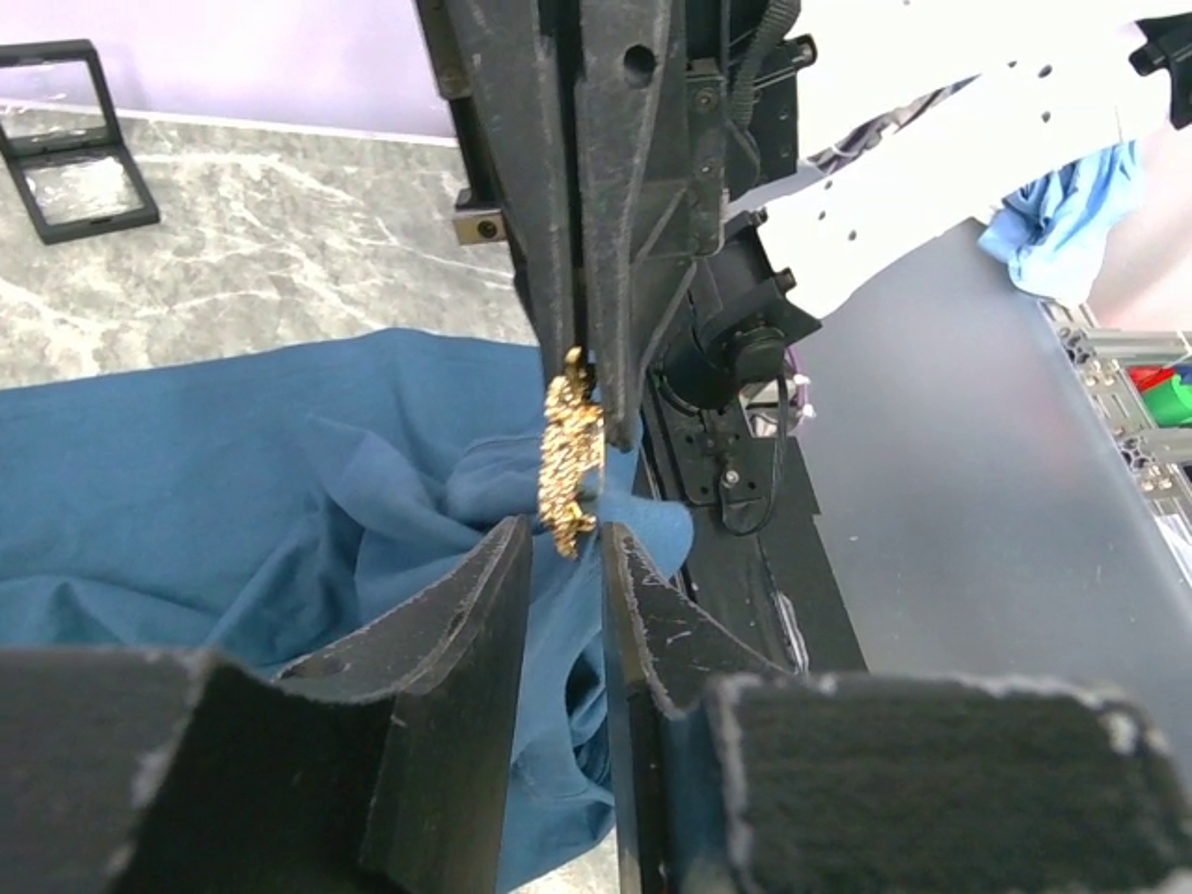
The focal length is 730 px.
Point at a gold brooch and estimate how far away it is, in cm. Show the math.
Position in the image: (572, 442)
Edges: (543, 450), (603, 455)
Apparent span = sqrt((603 - 543)^2 + (455 - 450)^2) = 60 px
True span ≈ 1.3 cm
Distance = focal length * true span / apparent span = 730 * 1.3 / 60 = 15.8 cm
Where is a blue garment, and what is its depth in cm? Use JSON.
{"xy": [250, 507], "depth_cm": 42.1}
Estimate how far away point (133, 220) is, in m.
0.476
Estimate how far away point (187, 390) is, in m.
0.441
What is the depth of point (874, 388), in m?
0.635
